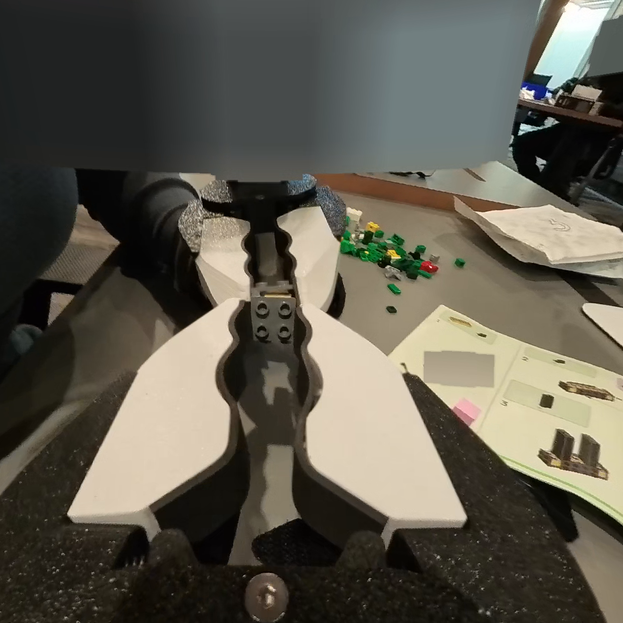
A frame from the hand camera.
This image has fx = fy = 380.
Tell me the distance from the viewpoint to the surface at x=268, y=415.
24.6cm
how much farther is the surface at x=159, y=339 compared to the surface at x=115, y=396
19.9cm
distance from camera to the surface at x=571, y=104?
304.4cm
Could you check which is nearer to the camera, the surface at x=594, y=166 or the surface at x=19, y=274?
the surface at x=19, y=274
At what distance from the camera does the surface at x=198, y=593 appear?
4.6cm
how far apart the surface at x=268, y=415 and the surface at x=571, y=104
368.2cm
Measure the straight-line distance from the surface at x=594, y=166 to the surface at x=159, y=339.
364.4cm
